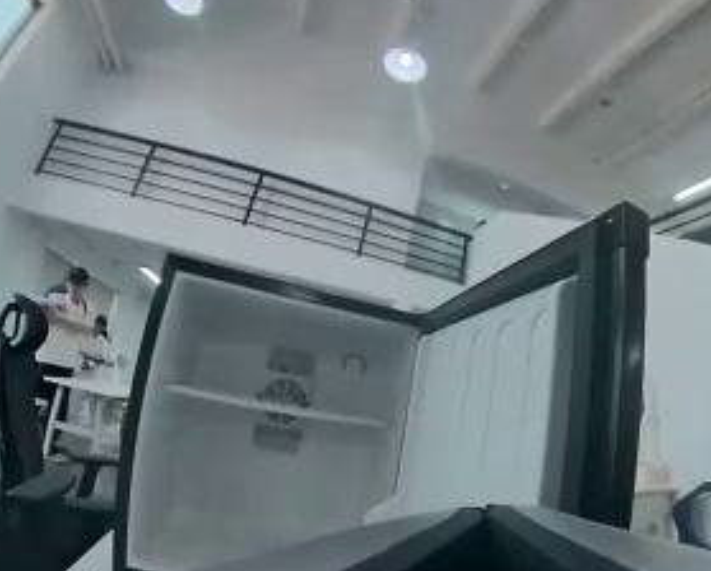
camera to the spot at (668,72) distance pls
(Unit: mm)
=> That's 3674 millimetres.
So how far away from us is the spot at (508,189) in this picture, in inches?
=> Around 218.4 inches.
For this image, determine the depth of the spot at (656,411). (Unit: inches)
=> Somewhere near 69.9 inches.
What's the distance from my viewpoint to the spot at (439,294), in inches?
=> Somewhere near 200.5 inches.
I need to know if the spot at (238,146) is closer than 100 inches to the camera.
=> no
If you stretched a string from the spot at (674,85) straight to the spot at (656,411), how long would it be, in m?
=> Around 4.828 metres, point to point.
